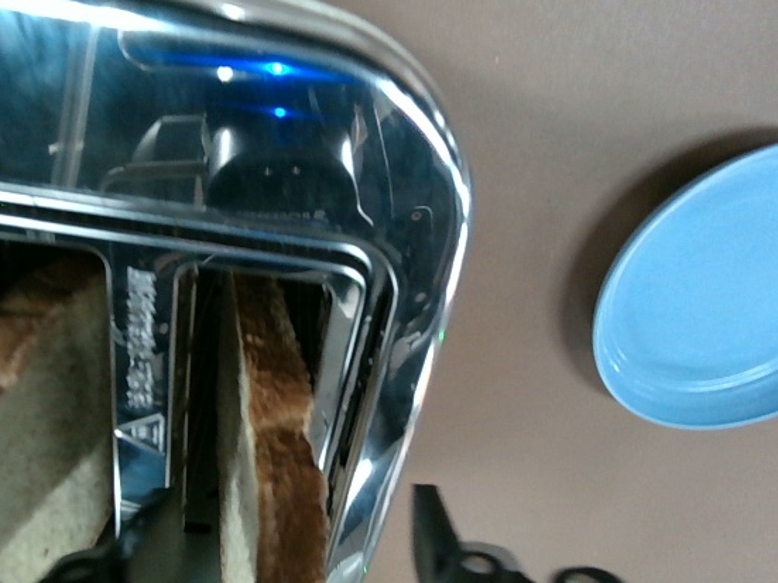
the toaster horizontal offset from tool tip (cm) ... 1.8 left
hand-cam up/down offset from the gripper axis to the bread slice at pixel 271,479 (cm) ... 2.4 up
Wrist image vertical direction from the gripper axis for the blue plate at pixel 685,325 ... up
